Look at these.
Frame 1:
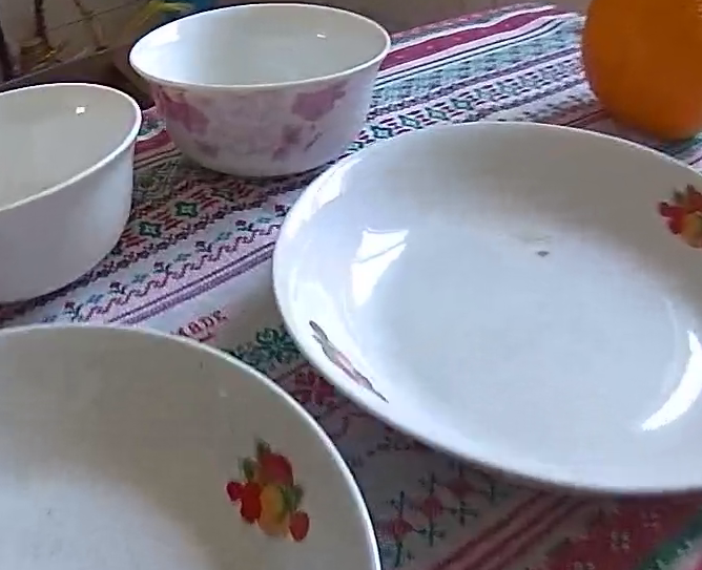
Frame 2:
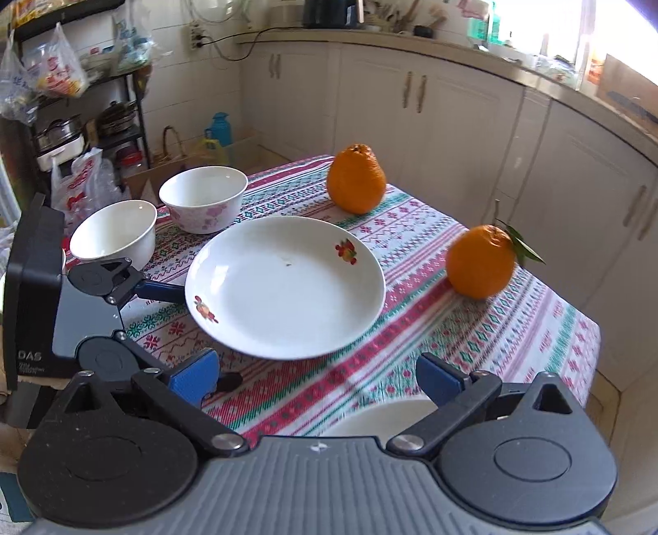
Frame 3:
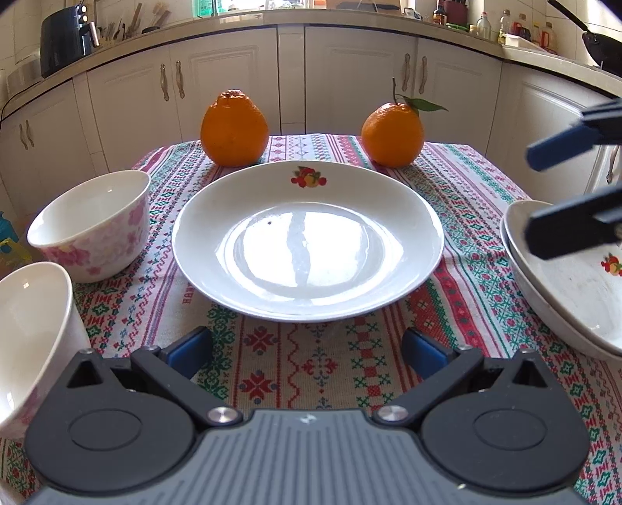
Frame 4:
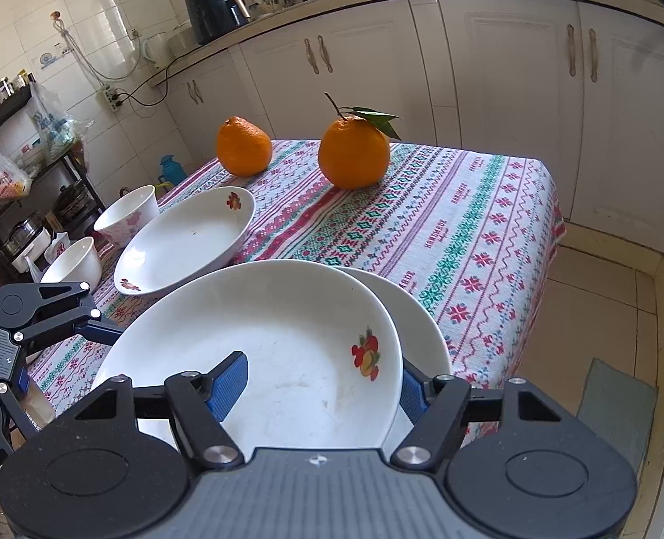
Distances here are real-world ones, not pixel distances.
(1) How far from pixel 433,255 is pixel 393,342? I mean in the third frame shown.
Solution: 56 millimetres.
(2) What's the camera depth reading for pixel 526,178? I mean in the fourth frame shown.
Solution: 306 millimetres.
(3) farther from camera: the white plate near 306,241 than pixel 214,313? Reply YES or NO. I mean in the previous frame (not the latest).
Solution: YES.
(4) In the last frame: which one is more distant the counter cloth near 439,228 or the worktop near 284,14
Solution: The worktop.
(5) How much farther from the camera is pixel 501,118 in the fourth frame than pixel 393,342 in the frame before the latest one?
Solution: 629 millimetres.
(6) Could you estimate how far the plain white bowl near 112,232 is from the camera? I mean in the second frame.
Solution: 316 millimetres.
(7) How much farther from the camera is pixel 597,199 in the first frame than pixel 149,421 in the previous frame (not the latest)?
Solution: 252 millimetres.
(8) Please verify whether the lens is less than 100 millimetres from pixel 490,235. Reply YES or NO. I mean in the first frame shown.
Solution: NO.
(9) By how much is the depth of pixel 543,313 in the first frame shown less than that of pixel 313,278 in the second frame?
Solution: 51 millimetres.
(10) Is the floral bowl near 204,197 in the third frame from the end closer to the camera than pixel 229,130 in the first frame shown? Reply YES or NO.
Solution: NO.
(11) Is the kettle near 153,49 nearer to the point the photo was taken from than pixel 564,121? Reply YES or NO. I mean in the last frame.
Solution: NO.
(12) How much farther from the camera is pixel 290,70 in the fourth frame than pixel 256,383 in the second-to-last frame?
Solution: 939 millimetres.
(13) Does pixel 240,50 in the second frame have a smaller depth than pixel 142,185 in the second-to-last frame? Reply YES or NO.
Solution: NO.
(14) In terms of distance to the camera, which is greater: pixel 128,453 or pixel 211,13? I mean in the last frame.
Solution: Pixel 211,13.
